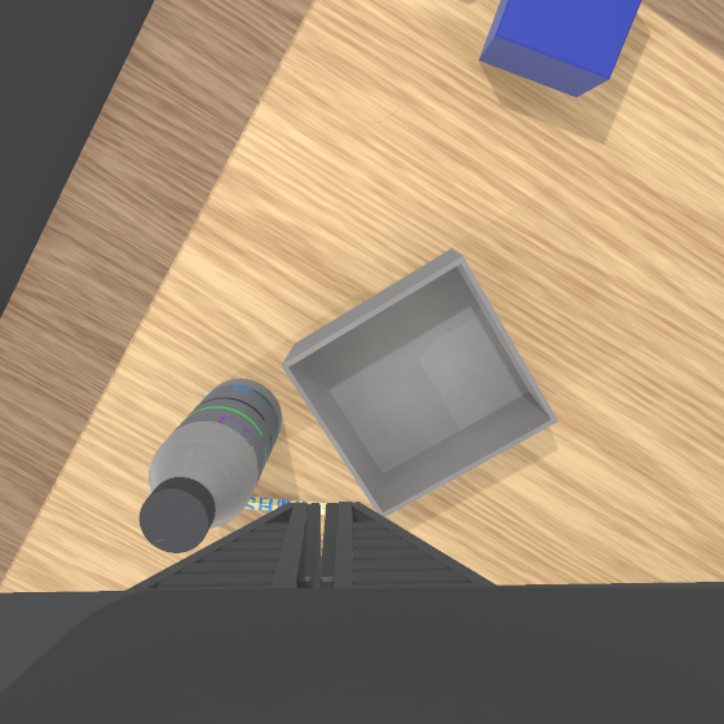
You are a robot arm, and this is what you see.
(1) Give me the depth of the block near 560,40. [centimeters] Digits only.
Solution: 32.7
(2) How far does pixel 628,530 sit from the bottle near 210,464, in centimeters? Digits only.
Solution: 28.4
(3) distance pixel 706,323 and the bin near 418,384
[centimeters] Digits only.
Solution: 17.8
(4) Estimate the distance from the camera to pixel 424,422. [centimeters] Digits only.
Solution: 43.0
(5) From this vantage point, how far off is the bottle near 210,464, in centimeters? Digits only.
Solution: 31.6
(6) Tell me if the bin near 418,384 is nearer to the camera than 90 centimetres.
Solution: Yes.
(7) For this image, determine the depth of pixel 628,530. [centimeters] Digits only.
Solution: 44.6
(8) Which of these is closer to the viewer: pixel 706,323 or pixel 89,78?
Solution: pixel 706,323
